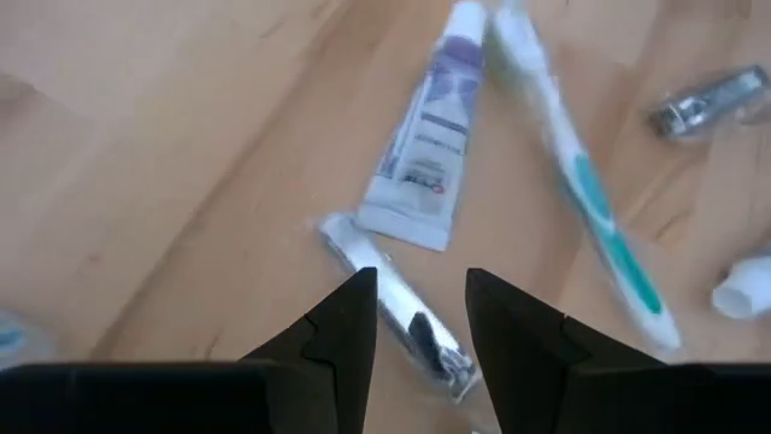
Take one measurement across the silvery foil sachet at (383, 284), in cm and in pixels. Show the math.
True size ≈ 8.3 cm
Edge pixels: (328, 216), (468, 391)
Size in the image = sqrt((468 - 328)^2 + (391 - 216)^2) = 224 px
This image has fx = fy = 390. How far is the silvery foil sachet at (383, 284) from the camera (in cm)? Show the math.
Depth = focal length * true size / size in the image = 390 * 8.3 / 224 = 14.5 cm
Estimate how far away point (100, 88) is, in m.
0.141
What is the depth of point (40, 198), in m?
0.130
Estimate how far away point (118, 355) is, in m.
0.124
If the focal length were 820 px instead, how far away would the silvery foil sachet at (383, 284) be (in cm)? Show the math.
Depth = focal length * true size / size in the image = 820 * 8.3 / 224 = 30.4 cm
